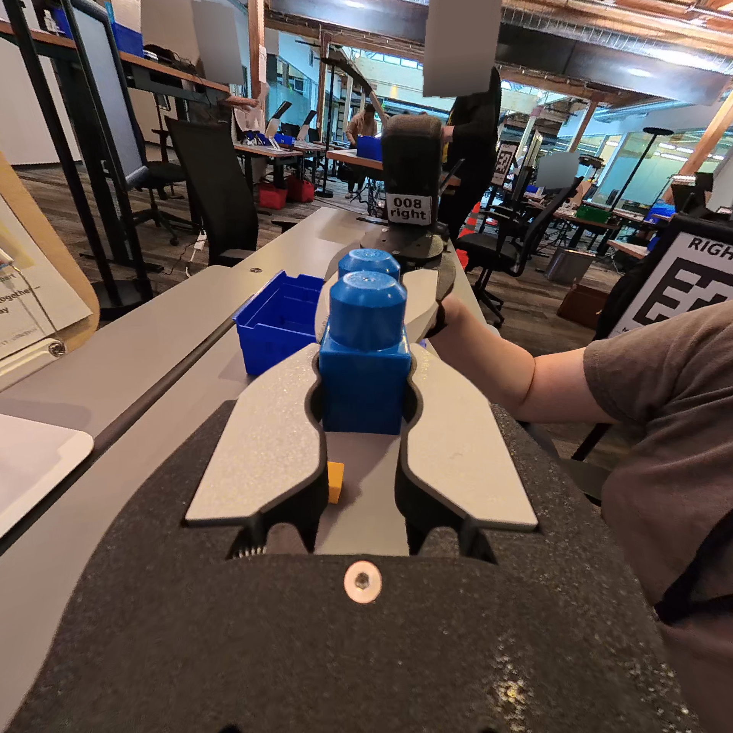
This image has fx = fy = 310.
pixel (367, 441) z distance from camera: 41.8 cm
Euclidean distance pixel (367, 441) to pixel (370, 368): 32.6 cm
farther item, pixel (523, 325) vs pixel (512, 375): pixel (523, 325)
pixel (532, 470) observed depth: 7.3 cm
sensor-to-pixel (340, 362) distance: 10.7 cm
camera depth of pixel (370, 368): 10.8 cm
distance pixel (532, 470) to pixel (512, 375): 37.9 cm
